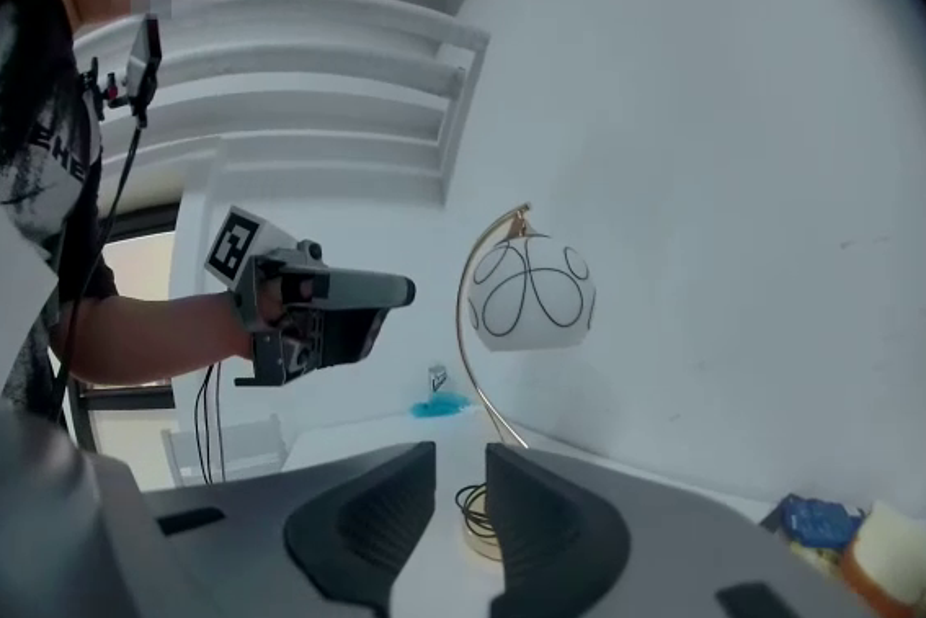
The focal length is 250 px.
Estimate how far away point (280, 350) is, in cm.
18.2
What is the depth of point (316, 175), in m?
0.686
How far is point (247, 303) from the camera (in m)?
0.158
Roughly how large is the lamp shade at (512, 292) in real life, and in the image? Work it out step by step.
Real span ≈ 12.0 cm
Edges: (467, 292), (595, 292)
Span in the image = 595 - 467 = 128 px
